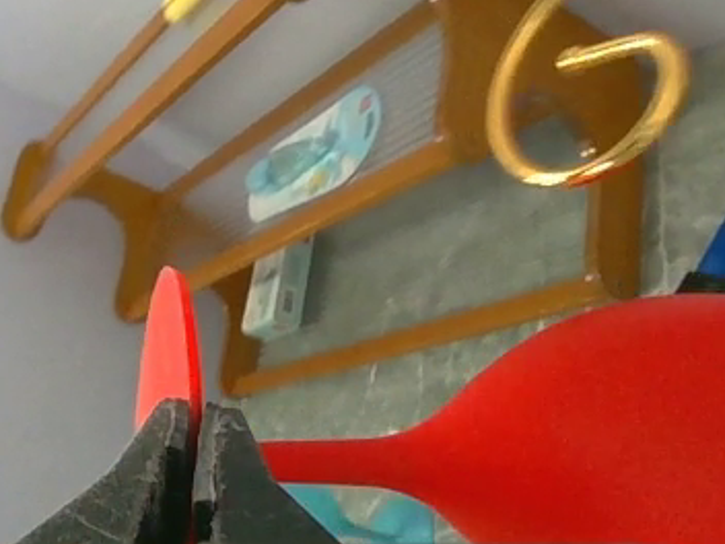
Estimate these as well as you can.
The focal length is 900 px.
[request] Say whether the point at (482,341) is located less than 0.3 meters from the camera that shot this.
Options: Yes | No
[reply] No
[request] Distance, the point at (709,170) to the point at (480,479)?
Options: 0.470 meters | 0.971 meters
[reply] 0.470 meters
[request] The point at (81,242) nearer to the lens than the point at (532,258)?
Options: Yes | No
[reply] No
